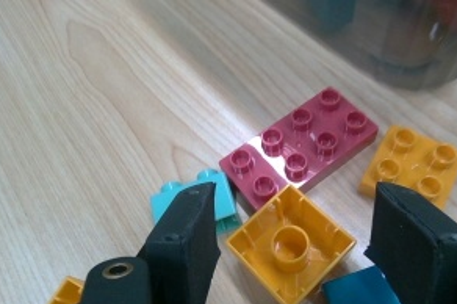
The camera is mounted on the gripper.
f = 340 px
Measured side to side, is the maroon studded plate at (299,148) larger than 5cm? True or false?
False.
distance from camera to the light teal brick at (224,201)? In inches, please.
Around 5.1in.
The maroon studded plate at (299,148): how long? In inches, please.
Around 2.4in.
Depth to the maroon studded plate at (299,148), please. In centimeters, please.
Around 14.3cm.
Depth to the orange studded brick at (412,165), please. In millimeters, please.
Around 136mm.
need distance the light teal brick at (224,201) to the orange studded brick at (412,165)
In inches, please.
Around 3.0in.
